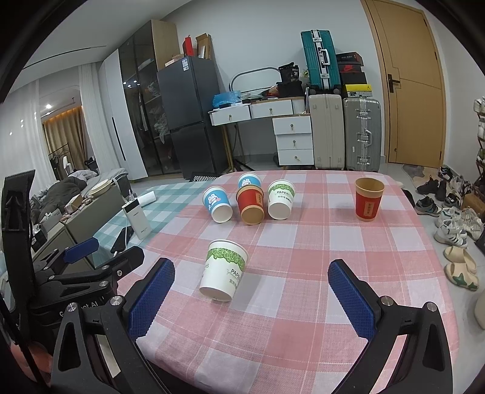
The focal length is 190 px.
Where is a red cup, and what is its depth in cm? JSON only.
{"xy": [250, 196], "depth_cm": 45.2}
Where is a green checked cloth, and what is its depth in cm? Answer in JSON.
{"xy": [174, 197], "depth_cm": 91.6}
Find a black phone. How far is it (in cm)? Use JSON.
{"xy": [118, 246], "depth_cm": 60.1}
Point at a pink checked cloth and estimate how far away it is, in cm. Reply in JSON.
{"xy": [283, 335], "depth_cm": 21.2}
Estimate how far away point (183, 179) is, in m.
2.311
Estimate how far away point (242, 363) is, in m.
0.184
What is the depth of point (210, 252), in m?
0.296
